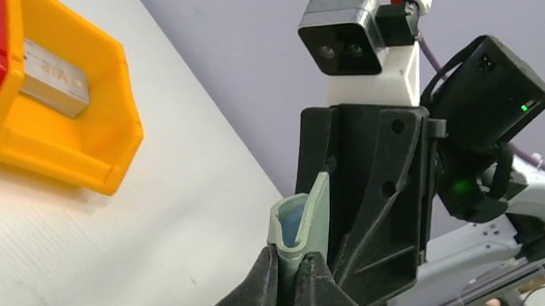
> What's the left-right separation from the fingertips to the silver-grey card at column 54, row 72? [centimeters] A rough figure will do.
left 26
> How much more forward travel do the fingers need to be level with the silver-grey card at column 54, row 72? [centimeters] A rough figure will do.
29
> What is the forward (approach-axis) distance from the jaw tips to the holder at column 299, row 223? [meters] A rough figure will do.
0.01
